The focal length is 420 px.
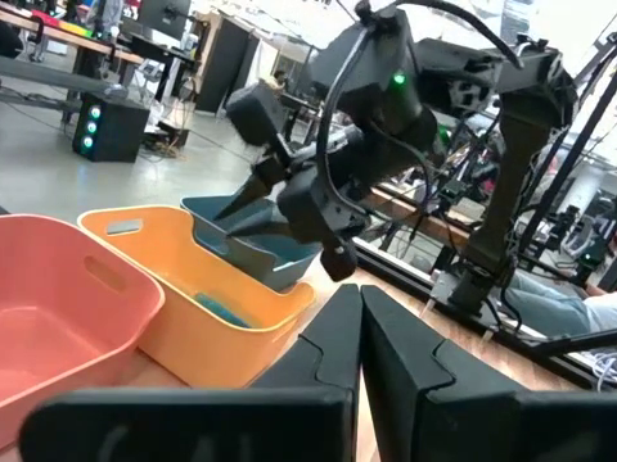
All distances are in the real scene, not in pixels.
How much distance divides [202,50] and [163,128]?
986 mm

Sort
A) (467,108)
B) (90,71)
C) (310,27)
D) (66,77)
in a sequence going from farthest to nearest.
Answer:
(310,27), (90,71), (66,77), (467,108)

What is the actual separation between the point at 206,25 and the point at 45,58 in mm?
1602

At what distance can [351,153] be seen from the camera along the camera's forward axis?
0.339 m

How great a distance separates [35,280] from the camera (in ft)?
1.122

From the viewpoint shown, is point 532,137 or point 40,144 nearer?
point 532,137

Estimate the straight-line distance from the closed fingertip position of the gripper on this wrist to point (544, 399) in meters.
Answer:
0.075

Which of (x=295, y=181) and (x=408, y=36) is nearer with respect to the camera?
(x=408, y=36)

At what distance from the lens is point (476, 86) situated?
1.052ft

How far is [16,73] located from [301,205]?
3330mm

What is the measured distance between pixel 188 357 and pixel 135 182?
3.226 meters

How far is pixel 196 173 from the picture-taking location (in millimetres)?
4090

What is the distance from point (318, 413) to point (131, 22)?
416.3 cm

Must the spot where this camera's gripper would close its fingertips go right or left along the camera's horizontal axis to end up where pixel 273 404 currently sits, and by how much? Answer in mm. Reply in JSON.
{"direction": "left", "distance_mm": 18}

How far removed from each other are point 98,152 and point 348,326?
3.674m

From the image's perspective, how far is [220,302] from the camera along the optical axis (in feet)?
1.508

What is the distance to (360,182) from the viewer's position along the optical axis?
35.1 cm

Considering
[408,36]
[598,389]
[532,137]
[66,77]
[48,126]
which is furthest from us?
[48,126]

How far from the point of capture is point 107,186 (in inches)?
117.47

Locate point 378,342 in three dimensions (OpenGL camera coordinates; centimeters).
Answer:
(1.4, -2.2, -8.1)

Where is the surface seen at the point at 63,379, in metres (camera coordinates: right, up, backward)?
(-0.138, -0.084, -0.239)

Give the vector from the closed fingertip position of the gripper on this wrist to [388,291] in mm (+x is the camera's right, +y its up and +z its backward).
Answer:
(127, -87, -618)

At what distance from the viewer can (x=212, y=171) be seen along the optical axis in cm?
435.4

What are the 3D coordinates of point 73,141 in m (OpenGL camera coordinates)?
(-1.854, 0.707, -3.369)

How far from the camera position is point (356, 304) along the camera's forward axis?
91 millimetres

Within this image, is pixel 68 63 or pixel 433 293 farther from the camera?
pixel 68 63

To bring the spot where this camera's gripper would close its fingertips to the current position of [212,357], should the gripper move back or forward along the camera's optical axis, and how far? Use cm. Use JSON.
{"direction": "forward", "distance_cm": 20.9}
